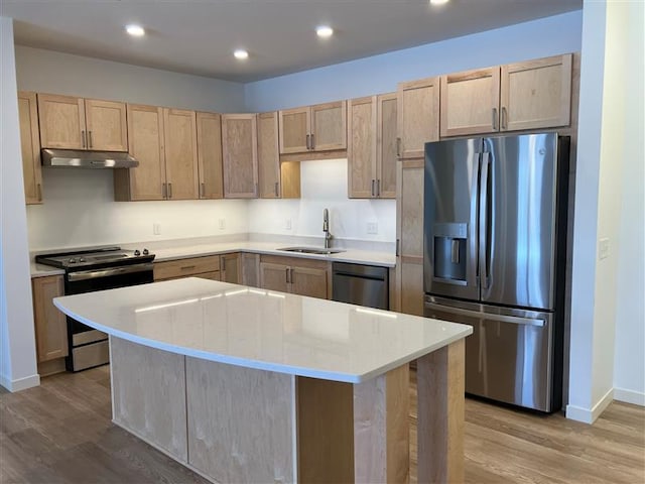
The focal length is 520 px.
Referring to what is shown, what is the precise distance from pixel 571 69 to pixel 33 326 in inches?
162

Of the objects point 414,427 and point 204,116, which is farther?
point 204,116

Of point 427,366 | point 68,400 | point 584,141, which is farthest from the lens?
point 68,400

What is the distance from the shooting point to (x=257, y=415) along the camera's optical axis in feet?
7.33

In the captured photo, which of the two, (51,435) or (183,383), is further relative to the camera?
(51,435)

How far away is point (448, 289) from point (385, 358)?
77.0 inches

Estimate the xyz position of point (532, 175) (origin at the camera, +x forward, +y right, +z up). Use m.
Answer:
(3.15, 1.28, 0.40)

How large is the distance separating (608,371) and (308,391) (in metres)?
2.41

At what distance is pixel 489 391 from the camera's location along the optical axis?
3.47m

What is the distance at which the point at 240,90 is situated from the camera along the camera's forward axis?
5938mm

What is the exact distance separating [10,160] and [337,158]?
2555 millimetres

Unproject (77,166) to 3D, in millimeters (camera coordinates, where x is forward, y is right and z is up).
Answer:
(4215, -1997, 611)

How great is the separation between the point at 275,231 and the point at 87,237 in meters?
1.93

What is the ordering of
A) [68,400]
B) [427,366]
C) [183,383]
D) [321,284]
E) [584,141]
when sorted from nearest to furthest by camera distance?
[427,366] < [183,383] < [584,141] < [68,400] < [321,284]

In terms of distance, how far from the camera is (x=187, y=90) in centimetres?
544

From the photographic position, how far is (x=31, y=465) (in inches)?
110

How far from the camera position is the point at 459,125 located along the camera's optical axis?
11.9ft

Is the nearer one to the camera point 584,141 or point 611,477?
point 611,477

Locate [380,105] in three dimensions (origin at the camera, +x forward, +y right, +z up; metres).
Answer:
(4.28, 0.48, 1.13)

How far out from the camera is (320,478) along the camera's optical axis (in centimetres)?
221

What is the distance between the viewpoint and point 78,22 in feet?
12.0

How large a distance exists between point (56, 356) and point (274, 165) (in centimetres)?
257

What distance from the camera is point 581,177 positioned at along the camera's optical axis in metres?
3.10
